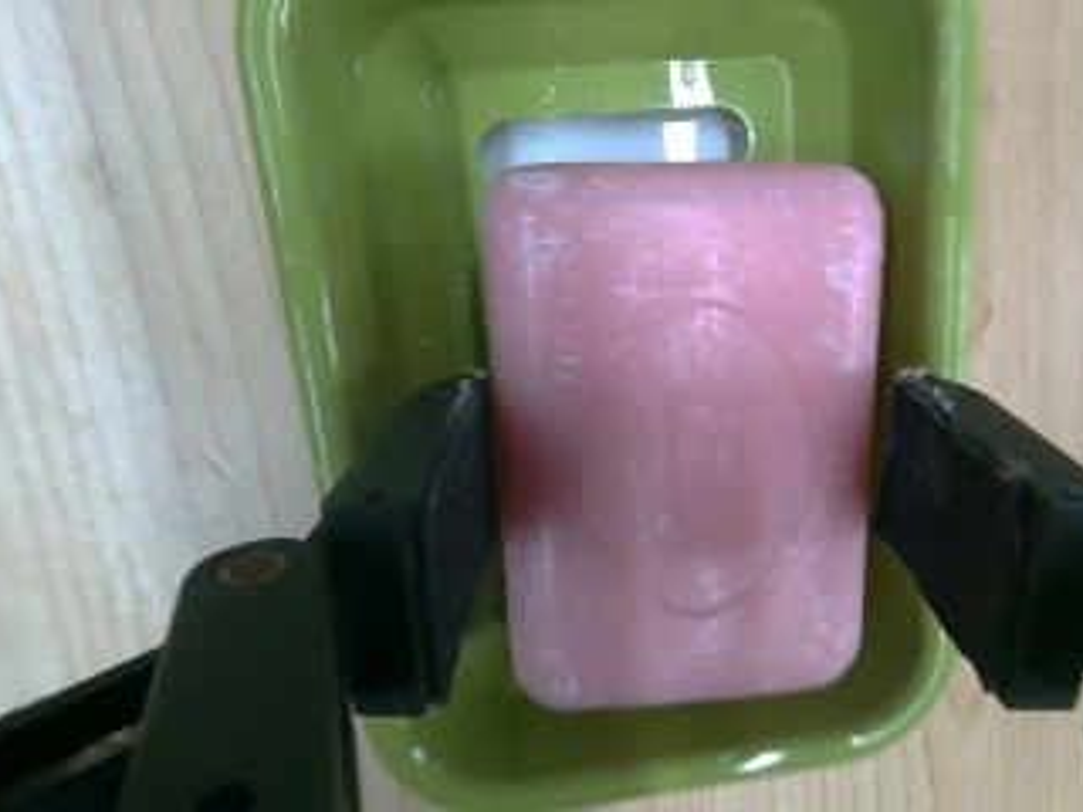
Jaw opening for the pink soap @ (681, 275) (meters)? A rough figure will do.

0.04 meters, roughly.

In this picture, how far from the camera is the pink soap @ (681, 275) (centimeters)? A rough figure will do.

Looks like 8 centimeters.

